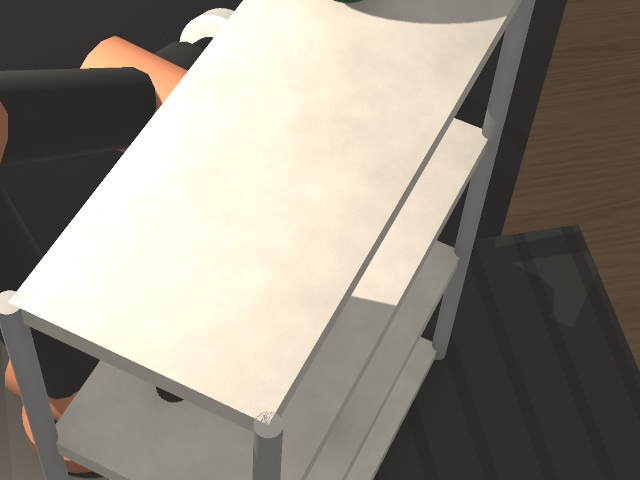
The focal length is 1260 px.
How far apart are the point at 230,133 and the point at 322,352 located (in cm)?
19.5

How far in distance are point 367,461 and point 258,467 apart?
544 mm

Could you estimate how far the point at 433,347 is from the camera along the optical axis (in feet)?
4.364

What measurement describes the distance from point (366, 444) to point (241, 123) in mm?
533

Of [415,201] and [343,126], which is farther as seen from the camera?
[415,201]

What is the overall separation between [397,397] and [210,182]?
56.3 centimetres

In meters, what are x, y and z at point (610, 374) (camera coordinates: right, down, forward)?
(0.311, 0.144, 1.344)

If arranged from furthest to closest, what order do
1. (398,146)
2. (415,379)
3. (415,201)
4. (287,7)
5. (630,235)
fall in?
(630,235) → (415,379) → (415,201) → (287,7) → (398,146)

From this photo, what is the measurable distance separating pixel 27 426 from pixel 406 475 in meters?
0.380

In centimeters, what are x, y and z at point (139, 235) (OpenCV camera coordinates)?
(-11.0, -0.3, 76.3)

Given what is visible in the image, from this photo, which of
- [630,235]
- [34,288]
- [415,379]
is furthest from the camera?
[630,235]

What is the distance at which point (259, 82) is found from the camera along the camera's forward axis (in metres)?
0.842

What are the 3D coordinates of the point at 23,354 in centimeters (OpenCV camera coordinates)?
(-18.0, 7.0, 76.4)

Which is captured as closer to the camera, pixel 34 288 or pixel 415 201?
pixel 34 288

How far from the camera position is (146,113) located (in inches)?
39.56

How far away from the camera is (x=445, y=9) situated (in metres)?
0.892

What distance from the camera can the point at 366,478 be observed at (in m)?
1.240

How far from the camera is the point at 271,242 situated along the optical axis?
76.5 centimetres

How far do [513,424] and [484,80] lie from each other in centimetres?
43.4

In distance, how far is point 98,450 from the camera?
34.13 inches

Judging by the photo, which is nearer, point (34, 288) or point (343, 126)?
point (34, 288)

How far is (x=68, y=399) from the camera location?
1.157 metres

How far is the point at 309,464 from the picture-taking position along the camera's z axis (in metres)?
0.870
